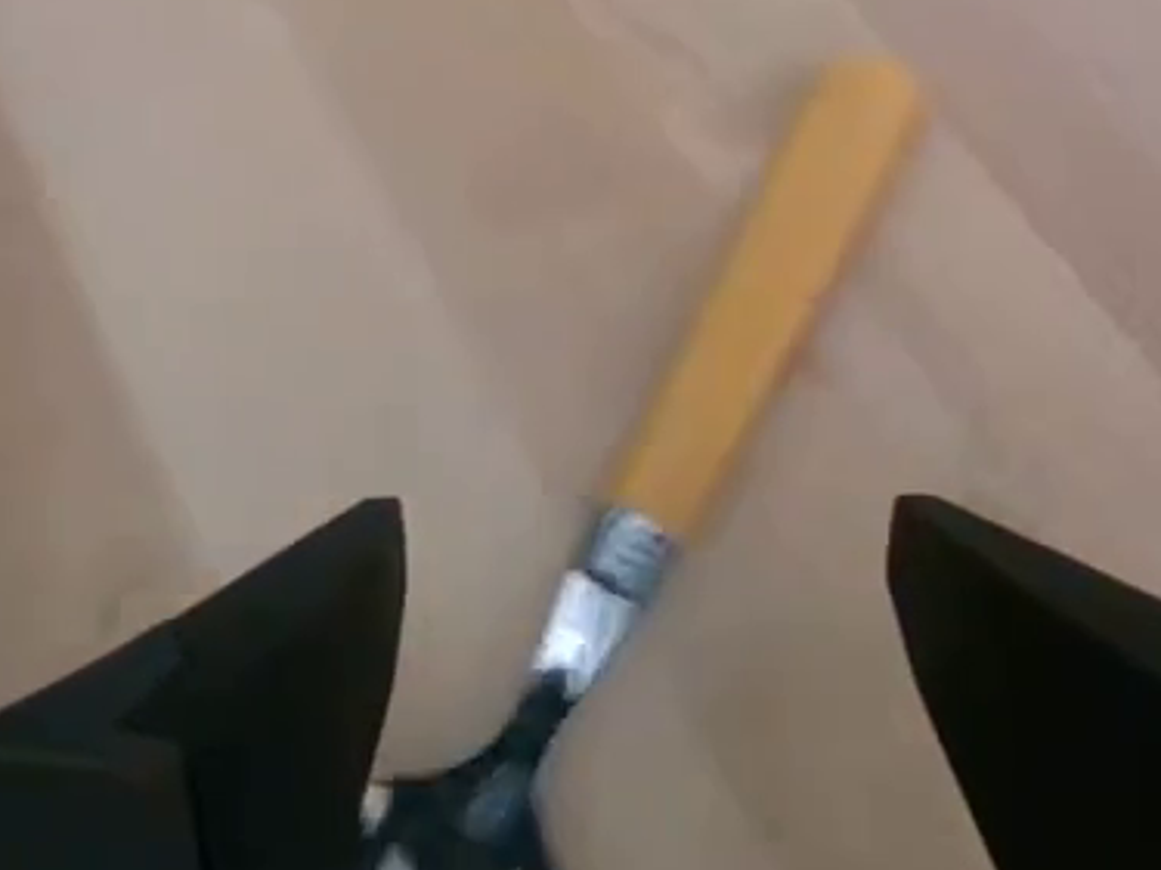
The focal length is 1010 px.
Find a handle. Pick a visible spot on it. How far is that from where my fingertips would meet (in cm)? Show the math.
Where the fingertips would meet: pixel (644, 537), depth ≈ 10.9 cm
Handle: pixel (834, 162), depth ≈ 16.8 cm
Forward = object depth − fingertip depth = 16.8 − 10.9 = 5.9 cm
Right of the fingertips ≈ 3.7 cm
Down from the fingertips ≈ -5.2 cm
Total distance = √(forward² + right² + down²) = √(5.9² + 3.7² + (-5.2)²) = 8.7 cm
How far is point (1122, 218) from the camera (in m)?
0.172
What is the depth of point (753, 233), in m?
0.159
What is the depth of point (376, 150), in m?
0.163
